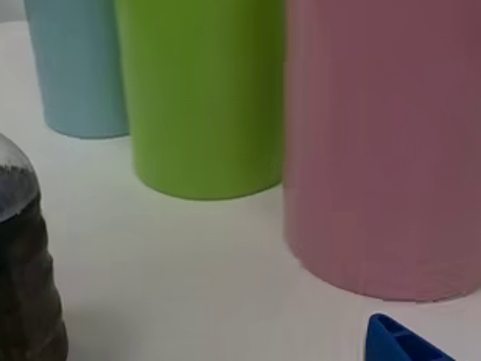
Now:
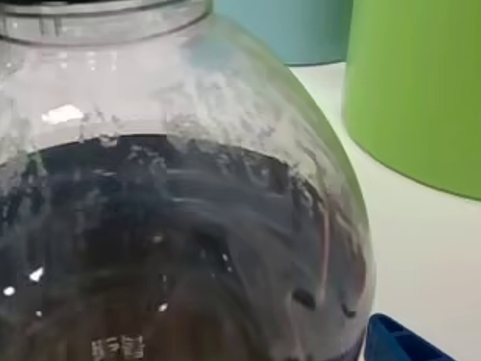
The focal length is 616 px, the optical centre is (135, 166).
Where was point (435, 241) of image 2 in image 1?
[166, 221]
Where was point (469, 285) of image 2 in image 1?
[177, 238]
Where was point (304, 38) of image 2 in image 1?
[113, 119]
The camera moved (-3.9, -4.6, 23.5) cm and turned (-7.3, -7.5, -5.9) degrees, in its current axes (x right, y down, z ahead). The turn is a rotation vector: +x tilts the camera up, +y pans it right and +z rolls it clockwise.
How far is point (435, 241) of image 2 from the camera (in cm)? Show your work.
Match in image 1: (166, 221)
Lens distortion: small
Corrected for the turn = (166, 221) rotated by (7.3, 7.5, 5.9) degrees = (246, 150)
Parallax in x = 246 - 435 = -189 px
Pixels from centre = 246 - 135 = 111 px
Depth = (focal length * move right - pixels from centre * move ahead) / parallax = (616 * (-3.9) - 111 * 23.5) / (-189) = (-2402.4 - 2608.5) / (-189) = -5010.9 / (-189) = 26.5 cm
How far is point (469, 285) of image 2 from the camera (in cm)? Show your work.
Match in image 1: (177, 238)
Lens distortion: small
Corrected for the turn = (177, 238) rotated by (7.3, 7.5, 5.9) degrees = (255, 168)
Parallax in x = 255 - 469 = -214 px
Pixels from centre = 255 - 135 = 120 px
Depth = (focal length * move right - pixels from centre * move ahead) / parallax = (616 * (-3.9) - 120 * 23.5) / (-214) = (-2402.4 - 2820) / (-214) = -5222.4 / (-214) = 24.4 cm
